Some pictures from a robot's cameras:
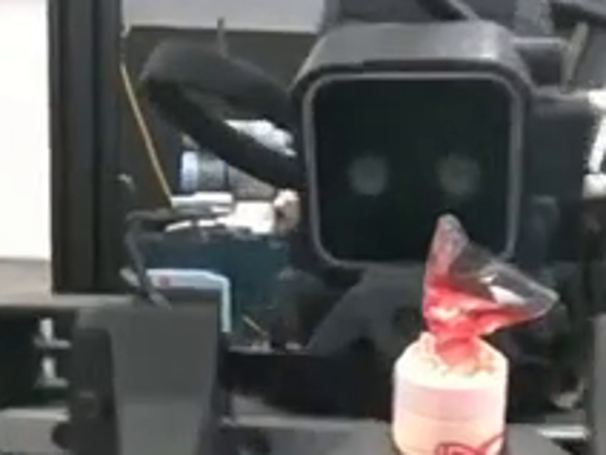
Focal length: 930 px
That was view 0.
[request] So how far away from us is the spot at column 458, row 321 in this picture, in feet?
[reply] ~0.3ft
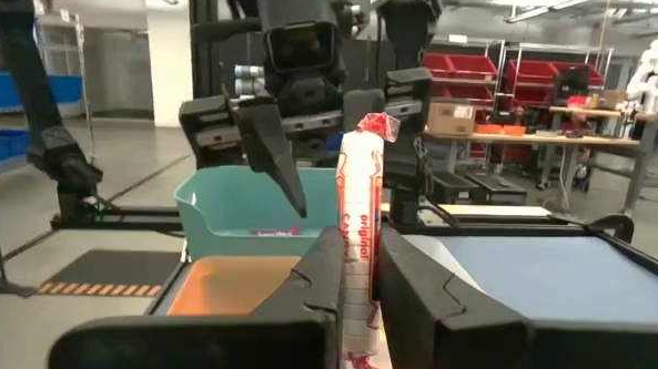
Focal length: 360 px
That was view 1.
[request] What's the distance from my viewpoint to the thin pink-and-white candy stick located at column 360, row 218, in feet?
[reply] ~0.3ft
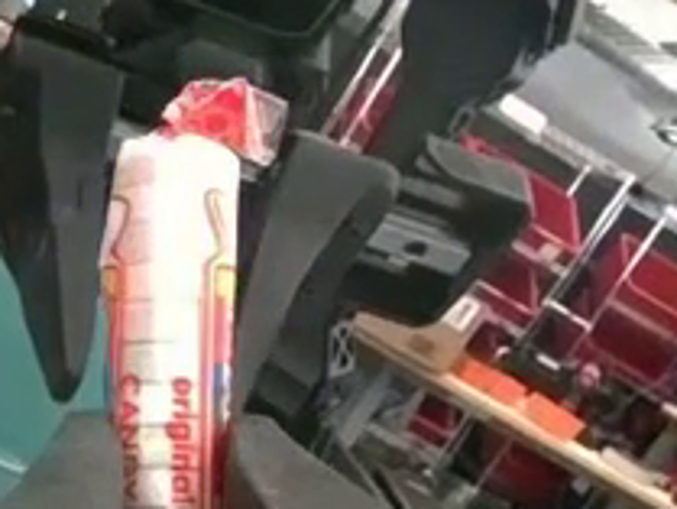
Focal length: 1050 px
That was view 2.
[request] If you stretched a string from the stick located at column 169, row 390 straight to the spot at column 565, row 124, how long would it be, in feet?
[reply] ~16.7ft
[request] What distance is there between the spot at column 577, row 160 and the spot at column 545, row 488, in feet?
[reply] ~4.6ft
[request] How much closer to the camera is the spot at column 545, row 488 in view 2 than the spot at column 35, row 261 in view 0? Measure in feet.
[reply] 2.7ft
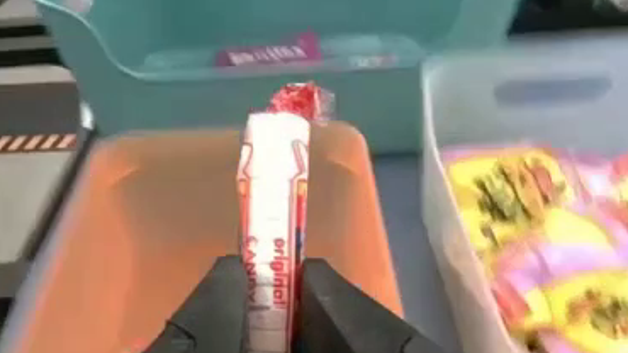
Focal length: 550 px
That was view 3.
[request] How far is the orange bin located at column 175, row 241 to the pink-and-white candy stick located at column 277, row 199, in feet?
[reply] ~0.6ft
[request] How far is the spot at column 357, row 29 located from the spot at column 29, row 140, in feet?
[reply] ~5.6ft
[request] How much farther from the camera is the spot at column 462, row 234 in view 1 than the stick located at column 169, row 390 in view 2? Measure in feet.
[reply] 1.8ft
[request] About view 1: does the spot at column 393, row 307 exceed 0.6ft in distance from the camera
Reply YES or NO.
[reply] NO
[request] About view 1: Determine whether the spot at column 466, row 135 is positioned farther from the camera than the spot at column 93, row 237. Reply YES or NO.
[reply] YES
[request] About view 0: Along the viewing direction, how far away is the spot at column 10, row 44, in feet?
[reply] ~17.4ft
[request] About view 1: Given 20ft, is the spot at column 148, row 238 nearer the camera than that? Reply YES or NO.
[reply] YES
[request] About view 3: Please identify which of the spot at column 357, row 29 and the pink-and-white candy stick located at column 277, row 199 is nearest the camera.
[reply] the pink-and-white candy stick located at column 277, row 199
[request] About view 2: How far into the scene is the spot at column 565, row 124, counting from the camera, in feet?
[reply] ~16.6ft
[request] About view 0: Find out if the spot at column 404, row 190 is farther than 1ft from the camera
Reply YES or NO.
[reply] NO
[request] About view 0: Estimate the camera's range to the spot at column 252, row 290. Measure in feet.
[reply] ~8.7ft
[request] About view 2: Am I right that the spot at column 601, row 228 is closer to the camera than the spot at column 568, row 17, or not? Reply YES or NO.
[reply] NO
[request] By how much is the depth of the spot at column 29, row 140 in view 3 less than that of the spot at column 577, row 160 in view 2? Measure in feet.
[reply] 9.9ft
